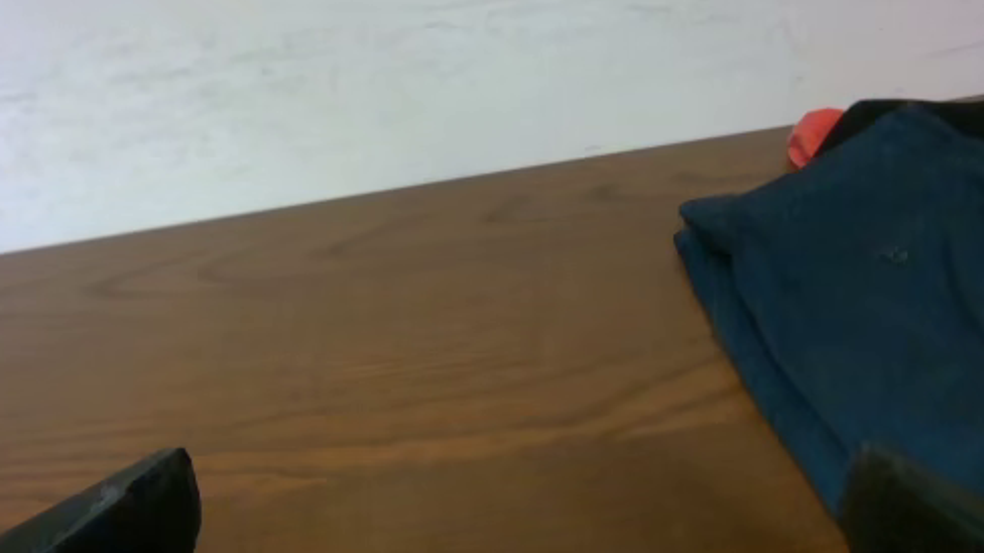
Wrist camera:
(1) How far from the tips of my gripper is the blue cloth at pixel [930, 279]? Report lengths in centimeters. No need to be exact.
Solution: approx. 37cm
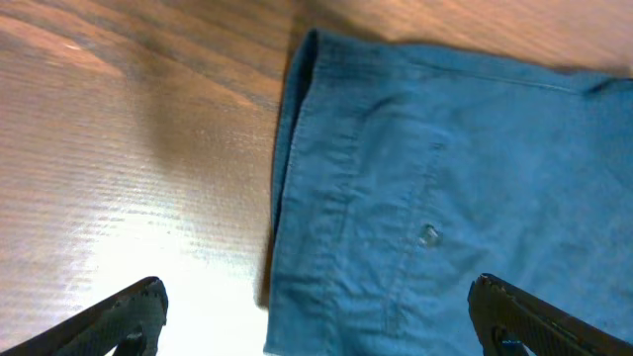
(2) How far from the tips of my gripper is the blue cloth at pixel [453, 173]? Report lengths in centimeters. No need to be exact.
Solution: approx. 21cm
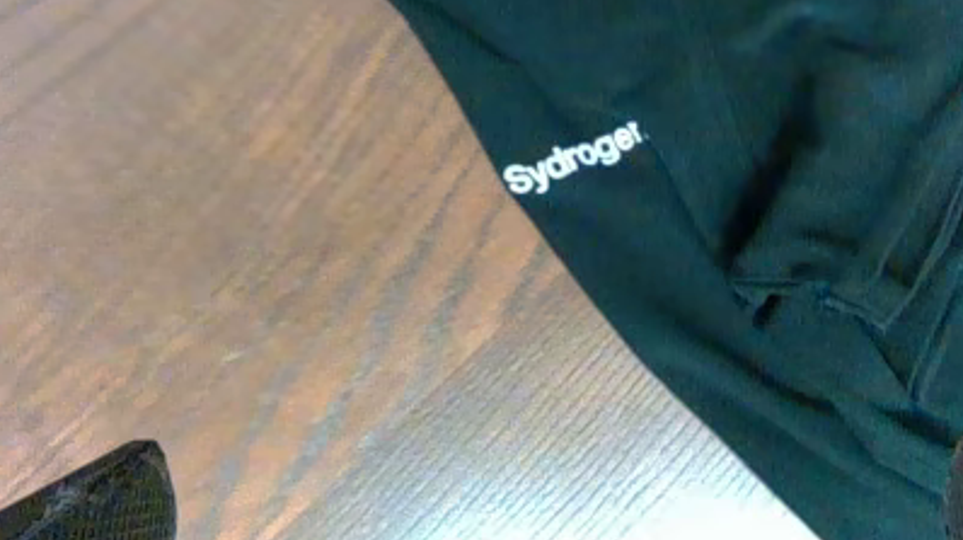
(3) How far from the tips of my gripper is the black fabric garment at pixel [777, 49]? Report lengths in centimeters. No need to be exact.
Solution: approx. 25cm
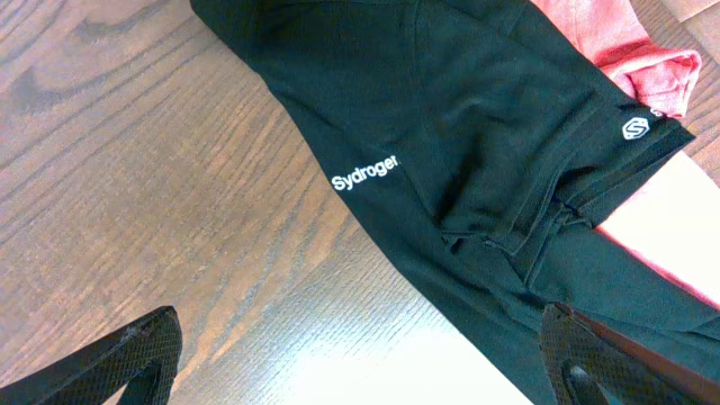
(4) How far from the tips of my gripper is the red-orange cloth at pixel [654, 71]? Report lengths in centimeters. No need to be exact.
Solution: approx. 34cm
